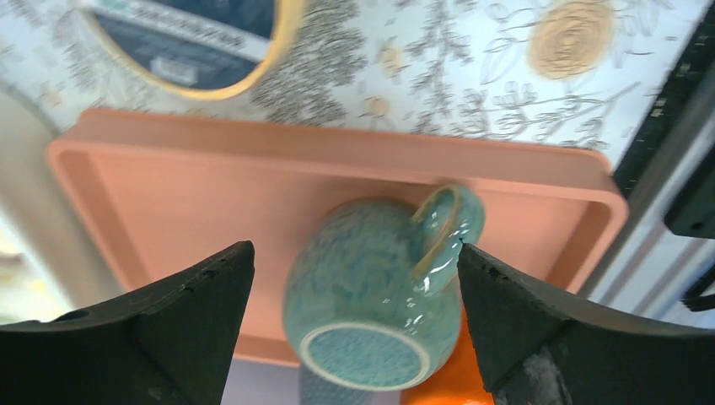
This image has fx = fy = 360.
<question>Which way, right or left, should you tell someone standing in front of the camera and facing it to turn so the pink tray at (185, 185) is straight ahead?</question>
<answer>right</answer>
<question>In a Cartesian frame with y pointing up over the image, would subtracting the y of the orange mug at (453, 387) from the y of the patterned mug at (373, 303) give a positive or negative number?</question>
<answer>positive</answer>
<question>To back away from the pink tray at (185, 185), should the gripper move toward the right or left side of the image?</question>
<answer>right</answer>
